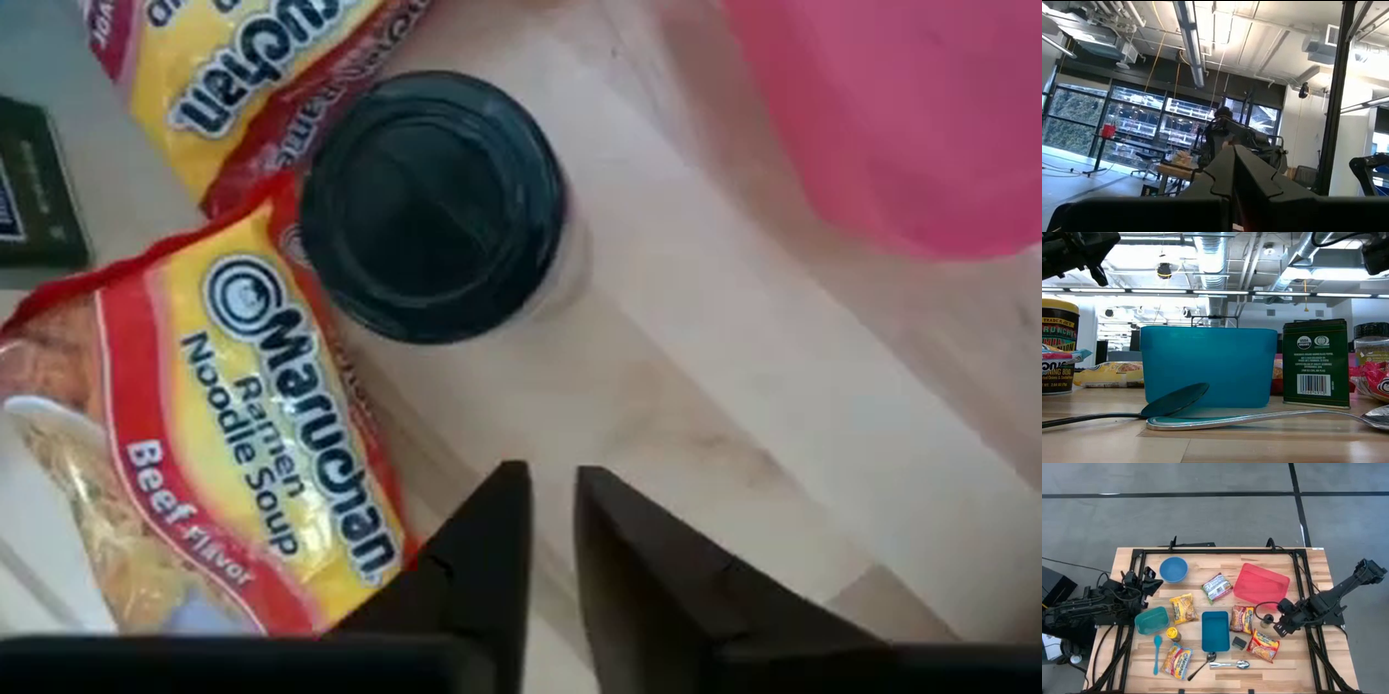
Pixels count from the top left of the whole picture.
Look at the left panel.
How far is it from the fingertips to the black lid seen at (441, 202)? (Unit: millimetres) The black lid seen at (441, 202) is 49 mm away.
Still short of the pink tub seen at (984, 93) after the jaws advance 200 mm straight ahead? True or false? False
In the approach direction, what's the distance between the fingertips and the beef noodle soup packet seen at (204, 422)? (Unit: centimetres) The beef noodle soup packet seen at (204, 422) is 9 cm ahead.
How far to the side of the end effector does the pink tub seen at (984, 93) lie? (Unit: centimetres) About 12 cm right, I think.
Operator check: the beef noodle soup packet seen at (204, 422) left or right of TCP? Left, as far as I can tell.
